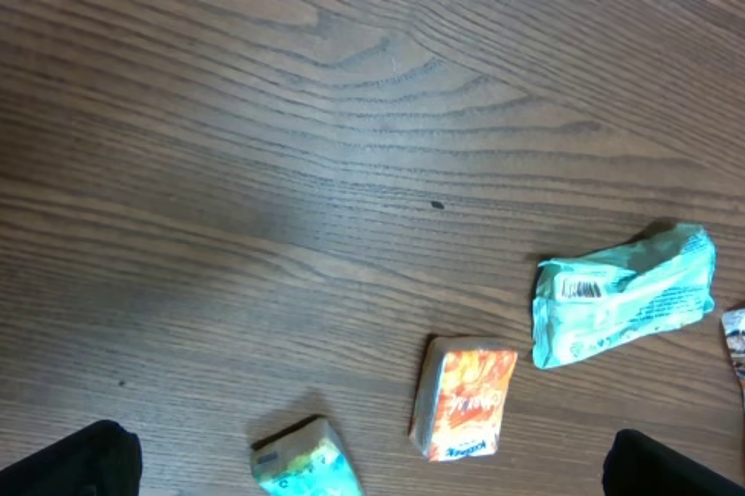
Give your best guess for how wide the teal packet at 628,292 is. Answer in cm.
About 5.9cm
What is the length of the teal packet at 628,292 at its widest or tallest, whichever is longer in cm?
About 12.0cm
